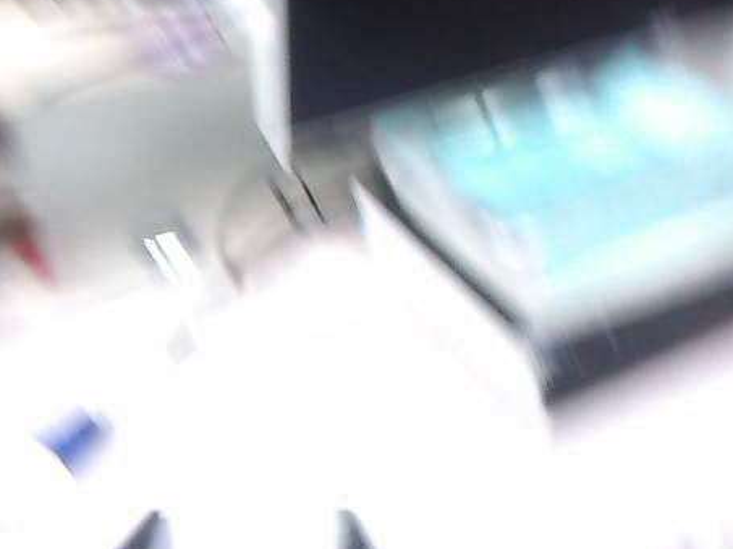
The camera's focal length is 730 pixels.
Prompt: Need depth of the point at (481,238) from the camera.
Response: The camera is 17.6 inches from the point at (481,238).

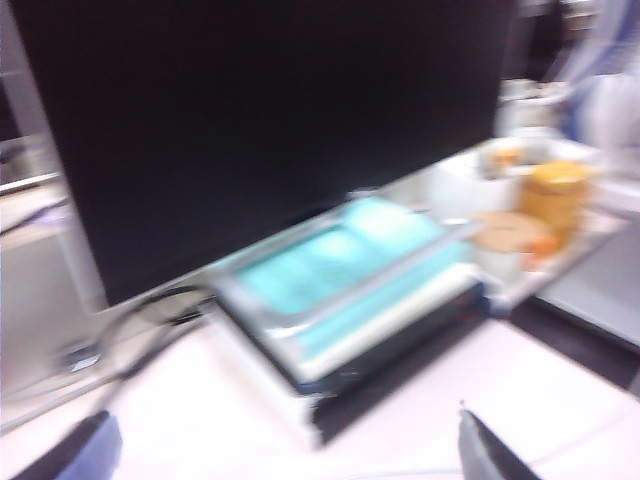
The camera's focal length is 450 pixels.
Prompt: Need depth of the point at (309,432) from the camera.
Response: The camera is 16.7 inches from the point at (309,432).

